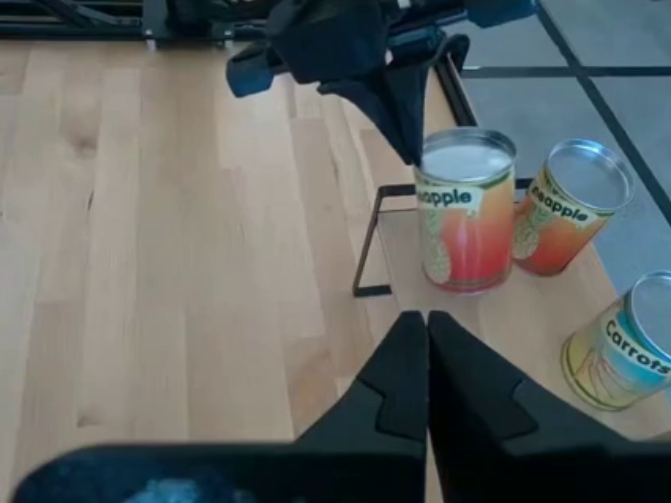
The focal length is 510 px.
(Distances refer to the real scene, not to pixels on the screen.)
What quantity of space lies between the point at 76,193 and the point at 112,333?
18.7 cm

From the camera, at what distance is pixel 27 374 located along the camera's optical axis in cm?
49.2

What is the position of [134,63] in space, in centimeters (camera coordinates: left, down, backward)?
(27.7, -26.1, -73.2)

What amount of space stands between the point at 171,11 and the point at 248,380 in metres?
0.548

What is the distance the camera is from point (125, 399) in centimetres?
48.8

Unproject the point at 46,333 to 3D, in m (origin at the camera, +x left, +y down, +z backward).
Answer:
(0.278, 0.080, -0.515)

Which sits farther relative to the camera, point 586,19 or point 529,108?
point 586,19

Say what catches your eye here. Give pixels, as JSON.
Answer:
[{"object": "light-wood shelf", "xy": [379, 256]}]

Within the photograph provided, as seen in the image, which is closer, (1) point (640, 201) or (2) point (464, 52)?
(2) point (464, 52)

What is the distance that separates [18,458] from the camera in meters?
0.454

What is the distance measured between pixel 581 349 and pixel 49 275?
0.512 m

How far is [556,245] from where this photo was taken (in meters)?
0.397

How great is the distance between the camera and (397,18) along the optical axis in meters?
0.271

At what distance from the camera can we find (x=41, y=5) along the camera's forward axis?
2.281ft

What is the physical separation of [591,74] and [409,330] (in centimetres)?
253.5

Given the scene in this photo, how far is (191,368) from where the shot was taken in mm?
509

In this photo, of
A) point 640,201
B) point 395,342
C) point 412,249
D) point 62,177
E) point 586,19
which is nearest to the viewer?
point 395,342

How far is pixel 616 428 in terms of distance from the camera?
0.365m
